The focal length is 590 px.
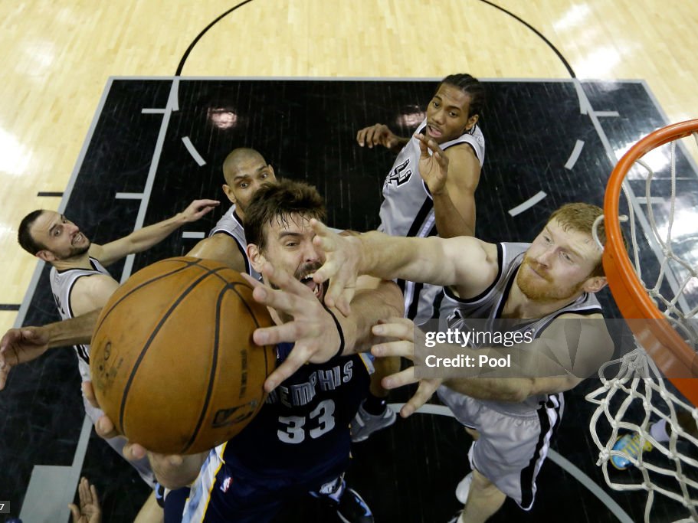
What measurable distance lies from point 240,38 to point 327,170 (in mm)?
2326

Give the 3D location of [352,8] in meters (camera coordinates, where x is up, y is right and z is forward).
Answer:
(2.85, 0.03, 6.67)

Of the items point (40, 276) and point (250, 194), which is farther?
point (40, 276)

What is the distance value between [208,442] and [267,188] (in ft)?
3.80

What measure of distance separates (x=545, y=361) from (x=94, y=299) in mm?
2183

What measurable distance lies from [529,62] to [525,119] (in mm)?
966

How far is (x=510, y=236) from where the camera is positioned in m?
4.45

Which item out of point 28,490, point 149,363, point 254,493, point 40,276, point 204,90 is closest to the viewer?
point 149,363

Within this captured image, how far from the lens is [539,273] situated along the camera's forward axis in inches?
95.8

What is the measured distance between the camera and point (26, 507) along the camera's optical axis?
3.12 m

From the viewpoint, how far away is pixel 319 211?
2467 millimetres

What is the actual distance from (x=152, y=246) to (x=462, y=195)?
217cm

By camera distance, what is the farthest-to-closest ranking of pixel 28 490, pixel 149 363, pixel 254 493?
pixel 28 490 → pixel 254 493 → pixel 149 363

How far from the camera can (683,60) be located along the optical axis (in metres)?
6.12

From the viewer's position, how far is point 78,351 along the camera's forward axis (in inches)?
116

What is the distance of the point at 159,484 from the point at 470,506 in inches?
60.0

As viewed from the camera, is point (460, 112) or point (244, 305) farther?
point (460, 112)

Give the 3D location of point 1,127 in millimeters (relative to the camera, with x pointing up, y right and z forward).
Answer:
(1215, -3153, 5321)

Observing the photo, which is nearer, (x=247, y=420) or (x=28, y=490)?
(x=247, y=420)

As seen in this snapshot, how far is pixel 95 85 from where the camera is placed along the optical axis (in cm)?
570

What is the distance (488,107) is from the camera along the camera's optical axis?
18.0ft

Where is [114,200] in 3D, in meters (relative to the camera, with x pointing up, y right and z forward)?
(0.48, -1.85, 4.66)

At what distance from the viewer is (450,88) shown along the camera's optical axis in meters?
3.53
